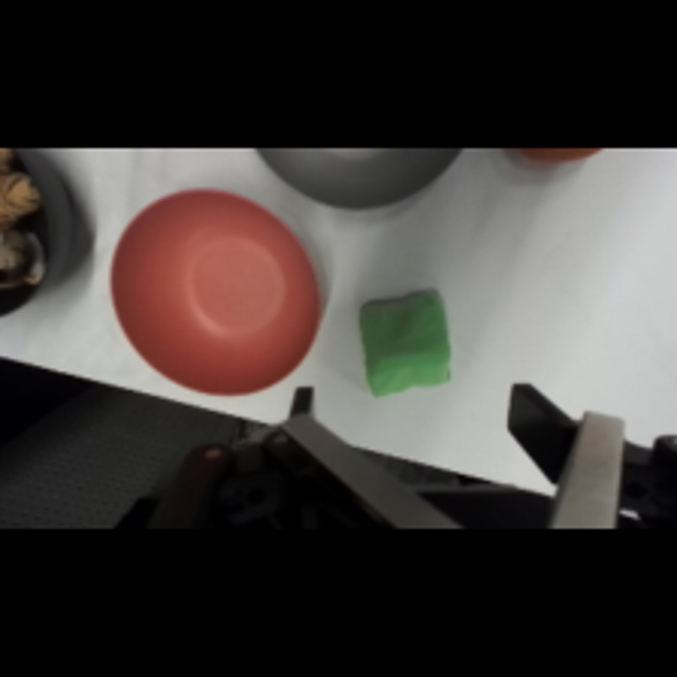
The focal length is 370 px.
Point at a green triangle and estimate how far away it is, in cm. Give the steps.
Position in the image: (406, 343)
Endpoints: (397, 297), (414, 386)
Apparent size = √((414 - 397)² + (386 - 297)²) = 91 px
Actual size ≈ 8.6 cm
Distance from the camera = focal length · actual size / apparent size = 370 · 8.6 / 91 = 35.0 cm
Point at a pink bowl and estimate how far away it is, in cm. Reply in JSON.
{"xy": [216, 291], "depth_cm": 36.1}
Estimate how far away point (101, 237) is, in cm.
34.9
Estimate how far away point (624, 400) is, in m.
0.386
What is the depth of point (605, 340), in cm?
36.5
